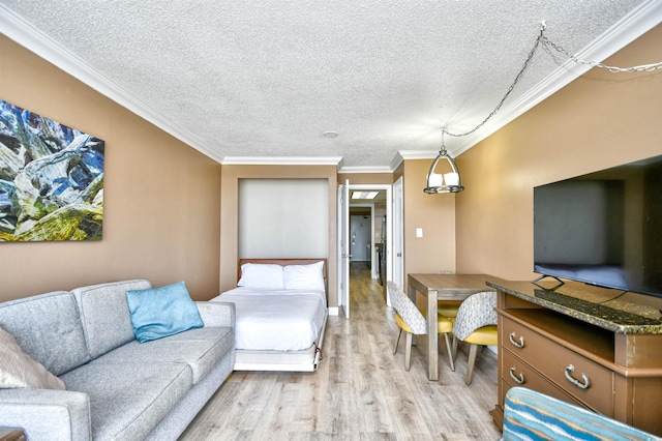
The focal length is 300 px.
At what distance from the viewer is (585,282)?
1.62m

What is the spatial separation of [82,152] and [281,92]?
5.15 ft

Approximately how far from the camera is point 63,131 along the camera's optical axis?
6.73 ft

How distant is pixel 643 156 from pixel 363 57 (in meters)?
1.71

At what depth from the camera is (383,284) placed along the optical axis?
23.8 feet

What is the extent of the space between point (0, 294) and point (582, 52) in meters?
3.83

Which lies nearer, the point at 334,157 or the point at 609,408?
the point at 609,408

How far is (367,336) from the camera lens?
368cm

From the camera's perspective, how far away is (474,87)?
243 cm

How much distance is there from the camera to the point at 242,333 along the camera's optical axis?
2660mm

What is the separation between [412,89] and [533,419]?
2.29 m

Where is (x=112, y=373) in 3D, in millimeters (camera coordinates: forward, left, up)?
(1652, 1211, -845)

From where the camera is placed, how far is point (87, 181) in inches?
87.9

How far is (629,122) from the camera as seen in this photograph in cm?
171

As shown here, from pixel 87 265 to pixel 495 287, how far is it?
295cm

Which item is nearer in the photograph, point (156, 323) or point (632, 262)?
point (632, 262)

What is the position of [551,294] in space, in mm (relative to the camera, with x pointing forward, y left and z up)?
(1659, -1228, -411)

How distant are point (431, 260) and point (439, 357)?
5.52 ft

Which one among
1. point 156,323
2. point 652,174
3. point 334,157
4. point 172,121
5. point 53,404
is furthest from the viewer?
point 334,157

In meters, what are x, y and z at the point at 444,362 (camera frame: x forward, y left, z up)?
(2.94, -1.12, -1.40)

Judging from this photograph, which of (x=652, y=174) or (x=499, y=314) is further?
(x=499, y=314)

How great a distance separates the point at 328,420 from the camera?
6.66ft

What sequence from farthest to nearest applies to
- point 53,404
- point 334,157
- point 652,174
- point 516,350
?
point 334,157 > point 516,350 > point 652,174 > point 53,404
